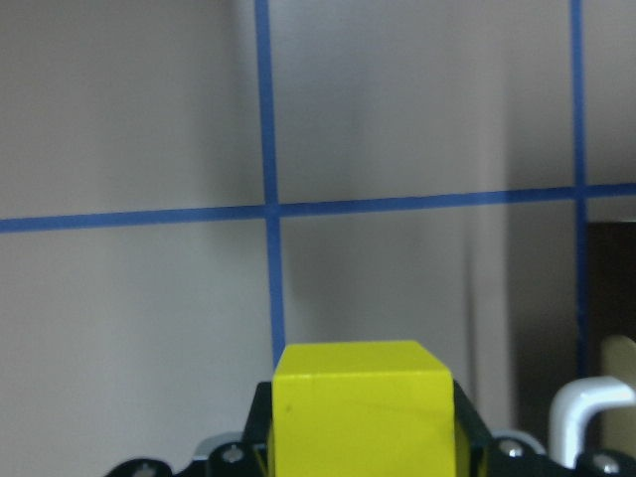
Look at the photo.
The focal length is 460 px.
What's the depth to the surface at [291, 158] in centimetres? Number only.
38.3

Please tell me the depth of the surface at [313, 353] as seen from the camera. Measure in centimetres. Number only.
15.6

Please tell me the depth of the surface at [407, 313] as seen from the camera. Measure in centimetres. Number only.
40.0

The surface at [118, 440] — depth in centimetres? Number only.
38.3

What's the distance from my viewpoint to the surface at [176, 20] in centimetres? Number only.
36.9

